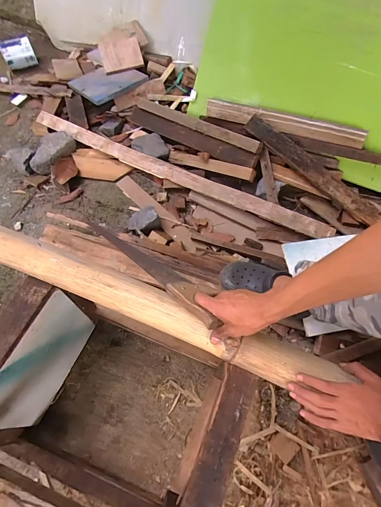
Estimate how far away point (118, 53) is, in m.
1.22
